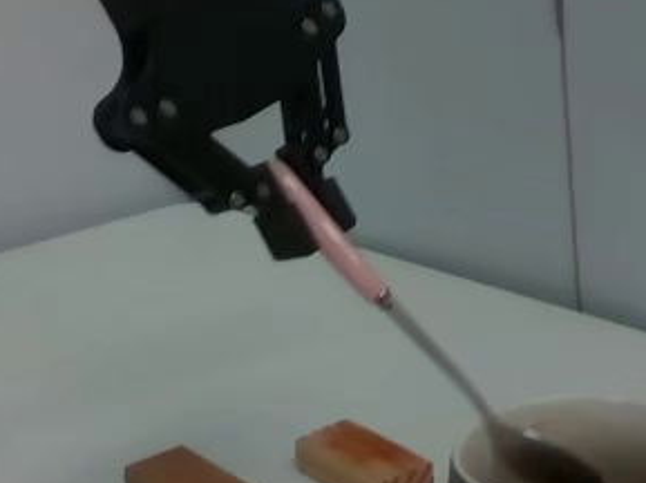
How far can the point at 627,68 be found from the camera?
679mm

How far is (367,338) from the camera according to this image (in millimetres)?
750

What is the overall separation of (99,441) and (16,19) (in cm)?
43.4

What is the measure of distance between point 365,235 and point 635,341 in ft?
0.790

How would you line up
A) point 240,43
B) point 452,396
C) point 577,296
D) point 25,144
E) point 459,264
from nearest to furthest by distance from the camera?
1. point 240,43
2. point 452,396
3. point 577,296
4. point 459,264
5. point 25,144

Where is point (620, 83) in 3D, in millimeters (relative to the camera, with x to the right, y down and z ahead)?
(150, -79, 686)

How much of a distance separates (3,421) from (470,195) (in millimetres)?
301

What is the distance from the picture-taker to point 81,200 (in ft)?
3.401

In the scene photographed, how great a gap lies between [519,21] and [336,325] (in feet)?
0.651

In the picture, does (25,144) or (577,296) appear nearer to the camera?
(577,296)

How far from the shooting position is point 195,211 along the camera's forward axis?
104.2 centimetres

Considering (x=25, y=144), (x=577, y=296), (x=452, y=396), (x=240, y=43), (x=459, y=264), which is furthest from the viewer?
(x=25, y=144)

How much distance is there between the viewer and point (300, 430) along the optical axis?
0.642 meters

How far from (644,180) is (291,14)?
338mm

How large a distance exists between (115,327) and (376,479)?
29.7cm

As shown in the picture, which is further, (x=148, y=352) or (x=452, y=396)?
(x=148, y=352)

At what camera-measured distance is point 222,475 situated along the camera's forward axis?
0.536 m

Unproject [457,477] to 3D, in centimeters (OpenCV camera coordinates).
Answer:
(3.9, 6.9, 39.5)

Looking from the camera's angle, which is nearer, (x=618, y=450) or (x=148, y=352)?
(x=618, y=450)

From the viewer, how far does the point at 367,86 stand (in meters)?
0.855

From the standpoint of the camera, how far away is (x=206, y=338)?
77.6 centimetres

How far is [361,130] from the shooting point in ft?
2.864

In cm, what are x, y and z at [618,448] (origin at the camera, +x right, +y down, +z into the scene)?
(9.3, 6.5, 43.0)
